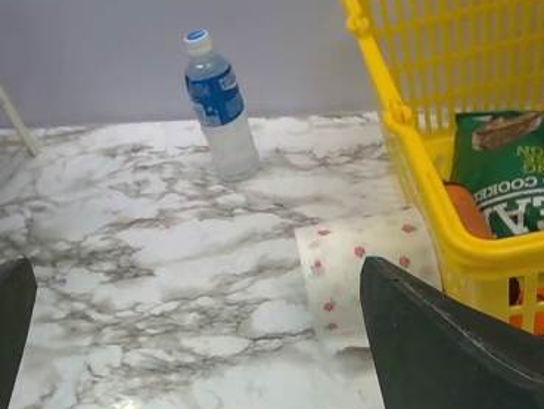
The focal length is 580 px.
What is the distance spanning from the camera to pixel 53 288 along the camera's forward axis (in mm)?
713

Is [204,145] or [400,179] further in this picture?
[204,145]

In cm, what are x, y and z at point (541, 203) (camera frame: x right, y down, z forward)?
(24.6, -0.2, 55.3)

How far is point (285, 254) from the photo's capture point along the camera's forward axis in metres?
0.680

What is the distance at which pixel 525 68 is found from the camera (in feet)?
2.356

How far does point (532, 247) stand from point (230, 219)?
1.551 ft

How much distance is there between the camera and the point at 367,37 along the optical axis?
0.529m

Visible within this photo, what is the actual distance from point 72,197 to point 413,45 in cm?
52.2

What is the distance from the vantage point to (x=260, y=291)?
0.647 meters

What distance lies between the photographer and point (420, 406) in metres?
0.109

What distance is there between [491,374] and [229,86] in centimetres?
66.0

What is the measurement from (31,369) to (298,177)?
1.325 ft

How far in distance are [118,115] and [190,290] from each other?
1.439 ft

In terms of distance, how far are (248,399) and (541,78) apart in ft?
1.688

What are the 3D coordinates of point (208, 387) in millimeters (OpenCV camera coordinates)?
(-63, 180, 568)

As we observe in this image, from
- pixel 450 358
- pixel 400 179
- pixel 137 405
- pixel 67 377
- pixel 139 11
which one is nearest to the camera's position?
pixel 450 358

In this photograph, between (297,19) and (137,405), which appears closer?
(137,405)

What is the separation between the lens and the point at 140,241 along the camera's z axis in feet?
2.453

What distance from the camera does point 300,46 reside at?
0.819 metres

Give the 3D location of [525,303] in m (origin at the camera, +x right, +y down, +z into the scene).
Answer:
(0.155, 0.061, 0.371)

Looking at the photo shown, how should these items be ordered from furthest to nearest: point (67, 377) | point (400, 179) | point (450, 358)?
point (400, 179), point (67, 377), point (450, 358)

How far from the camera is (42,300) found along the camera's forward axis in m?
0.703

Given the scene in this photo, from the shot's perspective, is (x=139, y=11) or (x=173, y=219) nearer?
(x=173, y=219)
